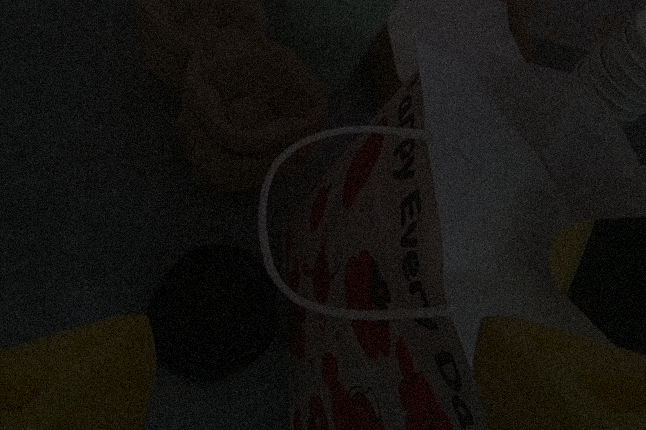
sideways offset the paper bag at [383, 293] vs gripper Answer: 3.3 centimeters right
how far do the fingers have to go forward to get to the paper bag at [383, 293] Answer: 12.5 centimeters
